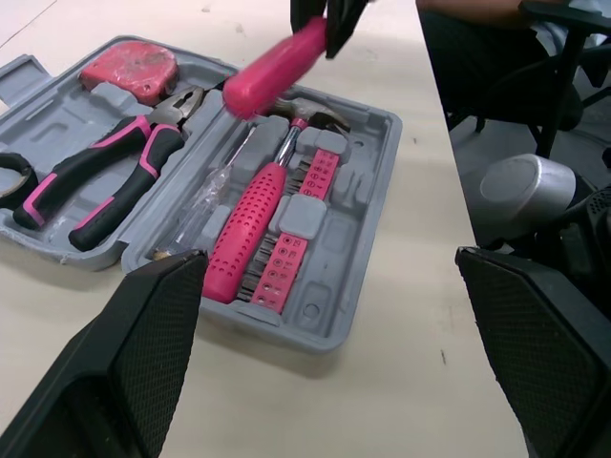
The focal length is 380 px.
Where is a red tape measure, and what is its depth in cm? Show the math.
Pixel: (129, 69)
Opposite edges: (94, 59), (174, 80)
Apparent size = √((174 − 94)² + (80 − 59)²) = 83 px
True size ≈ 6.0 cm
Depth = focal length × true size ÷ apparent size = 380 × 6.0 ÷ 83 = 27.5 cm
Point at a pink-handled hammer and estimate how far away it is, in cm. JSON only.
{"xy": [253, 230], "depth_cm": 20.9}
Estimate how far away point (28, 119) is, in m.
0.245
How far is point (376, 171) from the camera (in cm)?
25.3
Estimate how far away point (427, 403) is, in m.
0.181
